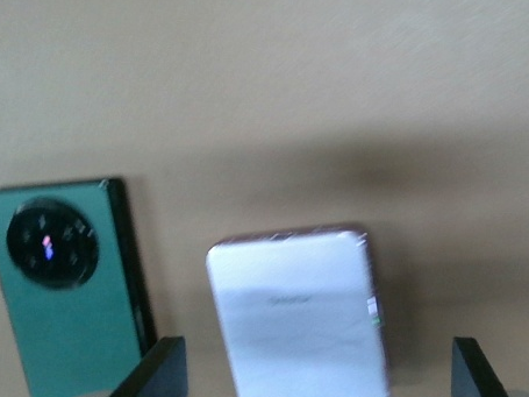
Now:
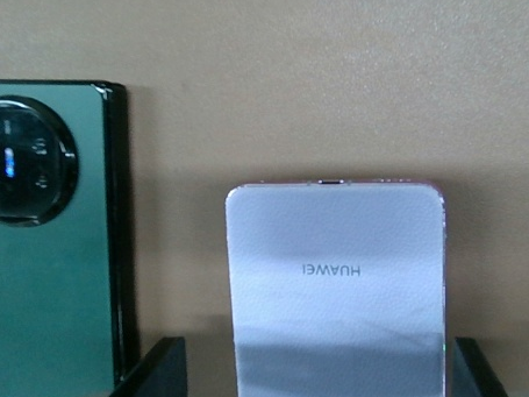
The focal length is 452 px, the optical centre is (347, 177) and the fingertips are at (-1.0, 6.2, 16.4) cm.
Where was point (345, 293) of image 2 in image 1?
[300, 316]
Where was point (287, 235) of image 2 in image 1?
[253, 279]
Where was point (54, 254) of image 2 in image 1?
[90, 307]
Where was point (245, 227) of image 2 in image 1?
[224, 275]
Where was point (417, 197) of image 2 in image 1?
[341, 244]
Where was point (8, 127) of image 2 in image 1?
[43, 220]
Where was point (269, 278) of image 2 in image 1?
[245, 310]
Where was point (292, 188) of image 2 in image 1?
[252, 245]
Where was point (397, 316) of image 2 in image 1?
[340, 328]
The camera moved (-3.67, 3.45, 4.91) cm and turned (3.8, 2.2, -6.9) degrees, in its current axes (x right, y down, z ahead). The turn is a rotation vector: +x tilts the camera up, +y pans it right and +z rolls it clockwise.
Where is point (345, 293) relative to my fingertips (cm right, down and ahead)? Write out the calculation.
In image 1: (300, 316)
Lens distortion: small
With the camera's turn undone = (300, 316) rotated by (-3.8, -2.2, 6.9) degrees = (262, 342)
Disparity in x = 262 − 345 = -83 px
Pixels from centre = 262 − 347 = -85 px
Depth = (focal length × move right − pixels from centre × move ahead) ÷ disparity = (452 × (-3.67) − (-85) × 4.91) ÷ (-83) = (-1658.84 − (-417.35)) ÷ (-83) = -1241.49 ÷ (-83) = 15.0 cm
Right of the camera = (x − centre x) × depth ÷ focal length = (345 − 347) × 15.0 ÷ 452 = -0.1 cm
Down from the camera = (y − centre y) × depth ÷ focal length = (293 − 177) × 15.0 ÷ 452 = 3.8 cm
From the fingertips = (right, down, depth) − fingertips = (-0.1, 3.8, 15.0) − (-1.0, 6.2, 16.4) = (0.9, -2.4, -1.4) cm
Between the fingers? no
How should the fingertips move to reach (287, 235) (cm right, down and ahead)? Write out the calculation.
In image 1: (253, 279)
Lens distortion: small
With the camera's turn undone = (253, 279) rotated by (-3.8, -2.2, 6.9) degrees = (219, 299)
Disparity in x = 219 − 287 = -68 px
Pixels from centre = 219 − 347 = -128 px
Depth = (focal length × move right − pixels from centre × move ahead) ÷ disparity = (452 × (-3.67) − (-128) × 4.91) ÷ (-68) = (-1658.84 − (-628.48)) ÷ (-68) = -1030.36 ÷ (-68) = 15.2 cm
Right of the camera = (x − centre x) × depth ÷ focal length = (287 − 347) × 15.2 ÷ 452 = -2.0 cm
Down from the camera = (y − centre y) × depth ÷ focal length = (235 − 177) × 15.2 ÷ 452 = 2.0 cm
From the fingertips = (right, down, depth) − fingertips = (-2.0, 2.0, 15.2) − (-1.0, 6.2, 16.4) = (-1.0, -4.2, -1.2) cm
Between the fingers? no
